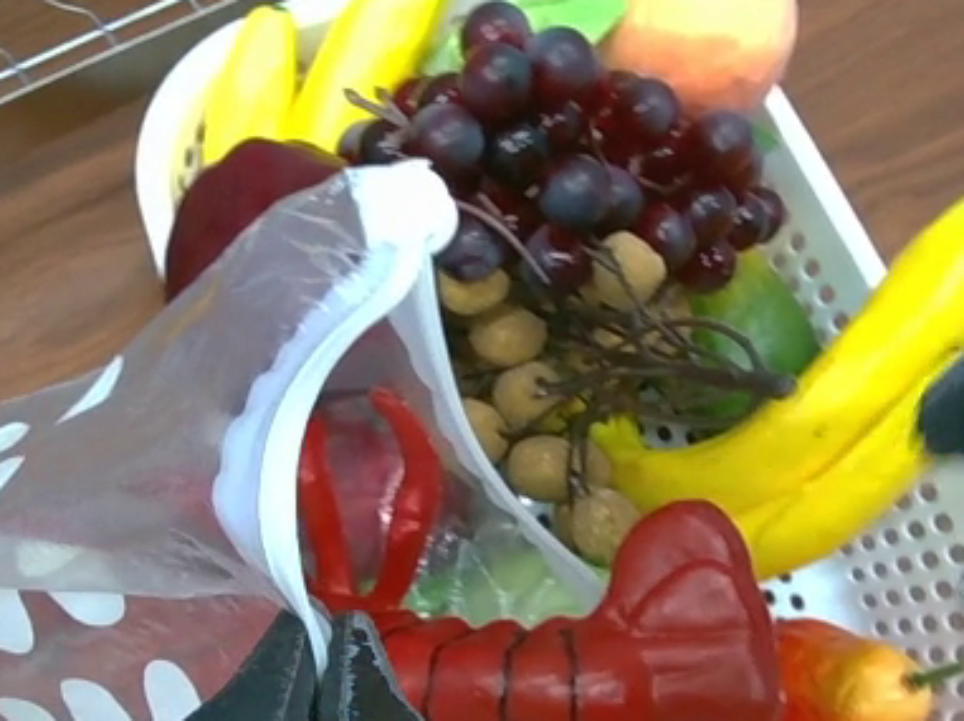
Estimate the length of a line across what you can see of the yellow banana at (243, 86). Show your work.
True span ≈ 2.8 cm
Edge pixels: (216, 80), (293, 99)
Apparent span = √((293 - 216)² + (99 - 80)²) = 79 px
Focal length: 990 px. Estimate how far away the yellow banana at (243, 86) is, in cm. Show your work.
Depth = focal length · true span / apparent span = 990 · 2.8 / 79 = 35.1 cm
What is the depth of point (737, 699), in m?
0.199
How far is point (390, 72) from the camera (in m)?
0.319
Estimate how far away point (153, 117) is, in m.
0.345
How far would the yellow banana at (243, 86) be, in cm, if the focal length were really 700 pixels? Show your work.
Depth = focal length · true span / apparent span = 700 · 2.8 / 79 = 24.8 cm
